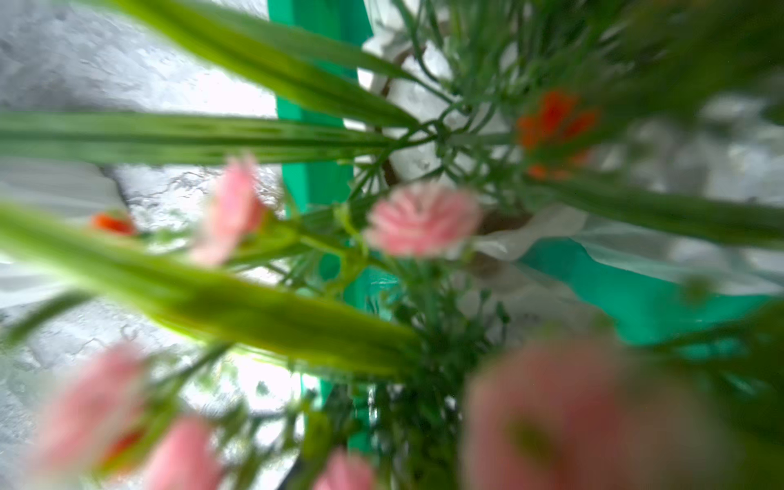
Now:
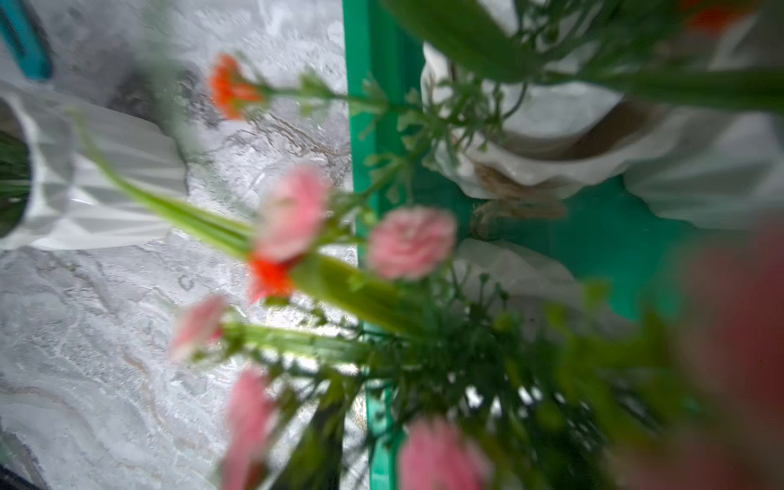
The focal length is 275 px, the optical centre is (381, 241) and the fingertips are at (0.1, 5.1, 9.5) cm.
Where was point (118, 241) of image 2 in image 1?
[45, 296]
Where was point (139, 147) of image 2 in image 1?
[72, 195]
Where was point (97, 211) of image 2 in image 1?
[13, 269]
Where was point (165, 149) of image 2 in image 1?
[103, 192]
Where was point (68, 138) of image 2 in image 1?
out of view
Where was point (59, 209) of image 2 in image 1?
out of view
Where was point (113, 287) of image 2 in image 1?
[47, 339]
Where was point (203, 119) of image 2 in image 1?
[146, 160]
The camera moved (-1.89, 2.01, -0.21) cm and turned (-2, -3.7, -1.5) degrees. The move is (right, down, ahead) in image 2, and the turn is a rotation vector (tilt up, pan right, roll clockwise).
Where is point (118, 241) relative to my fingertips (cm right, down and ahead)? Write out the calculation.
Match in image 1: (45, 296)
Lens distortion: small, but non-square pixels can throw off triangulation
Depth by eye ≈ 18.9 cm
Right of the camera ≈ -18.2 cm
Down from the camera ≈ 0.1 cm
Offset = (right, down, depth) − fingertips = (-18.2, 0.1, 18.9) − (0.1, 5.1, 9.5) = (-18.3, -5.0, 9.4) cm
Between the fingers? no
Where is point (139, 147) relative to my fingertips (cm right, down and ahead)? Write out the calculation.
Match in image 1: (72, 195)
Lens distortion: small, but non-square pixels can throw off triangulation
Depth by eye ≈ 18.1 cm
Right of the camera ≈ -16.0 cm
Down from the camera ≈ -5.8 cm
Offset = (right, down, depth) − fingertips = (-16.0, -5.8, 18.1) − (0.1, 5.1, 9.5) = (-16.1, -10.9, 8.6) cm
Between the fingers? no
